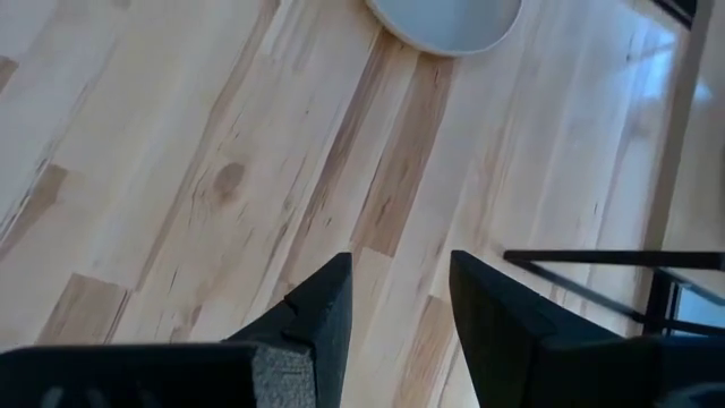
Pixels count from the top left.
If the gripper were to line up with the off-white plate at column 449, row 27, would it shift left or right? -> right
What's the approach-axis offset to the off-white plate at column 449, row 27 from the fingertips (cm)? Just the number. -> 30.8
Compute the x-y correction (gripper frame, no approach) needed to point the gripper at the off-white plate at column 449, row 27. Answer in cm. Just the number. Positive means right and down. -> [6.9, -9.2]
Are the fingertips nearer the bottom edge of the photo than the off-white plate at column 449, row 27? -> yes
